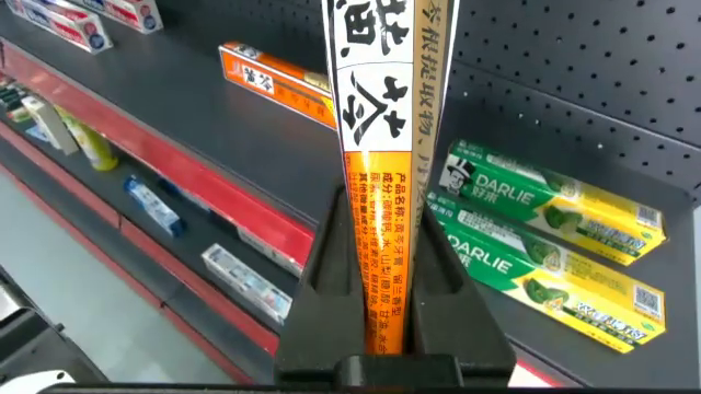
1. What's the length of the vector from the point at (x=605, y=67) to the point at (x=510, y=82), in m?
0.091 meters.
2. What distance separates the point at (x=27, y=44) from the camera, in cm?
53.5 centimeters.
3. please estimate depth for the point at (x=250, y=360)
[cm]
91.5 centimeters.
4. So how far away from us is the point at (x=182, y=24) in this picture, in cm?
59.9 centimeters.
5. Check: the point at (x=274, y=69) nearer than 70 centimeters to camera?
Yes.
